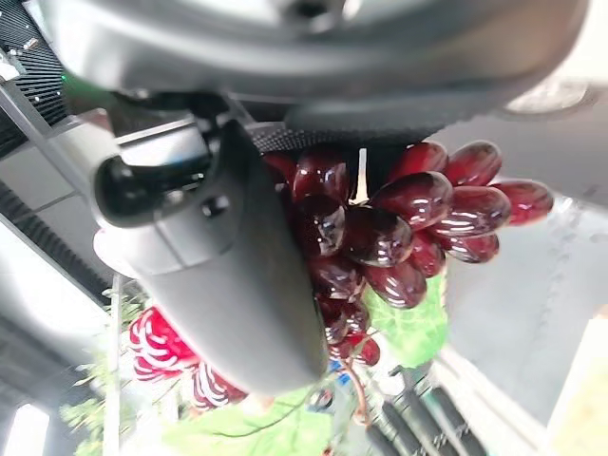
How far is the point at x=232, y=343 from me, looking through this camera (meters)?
approximately 0.069 m
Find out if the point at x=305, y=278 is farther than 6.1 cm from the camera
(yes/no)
yes
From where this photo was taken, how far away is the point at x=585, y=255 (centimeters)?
approximately 44.5 cm
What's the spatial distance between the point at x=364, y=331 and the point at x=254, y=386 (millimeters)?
approximately 74 mm
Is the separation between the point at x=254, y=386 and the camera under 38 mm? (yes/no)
no
